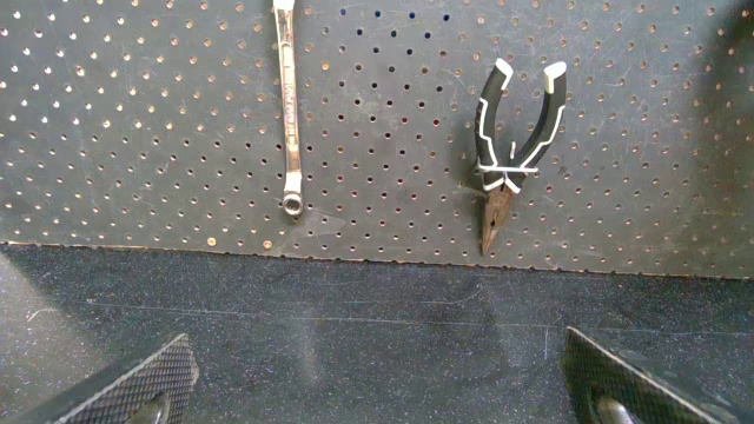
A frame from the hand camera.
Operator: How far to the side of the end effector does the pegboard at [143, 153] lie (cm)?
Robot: Left: 21 cm
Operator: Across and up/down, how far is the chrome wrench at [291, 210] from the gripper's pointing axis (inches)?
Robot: Left: 3 in and down: 3 in
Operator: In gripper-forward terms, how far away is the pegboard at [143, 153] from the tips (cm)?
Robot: 23 cm
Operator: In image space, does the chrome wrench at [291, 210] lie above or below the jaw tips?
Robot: Above
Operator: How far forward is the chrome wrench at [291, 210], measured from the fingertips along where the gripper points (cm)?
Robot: 23 cm
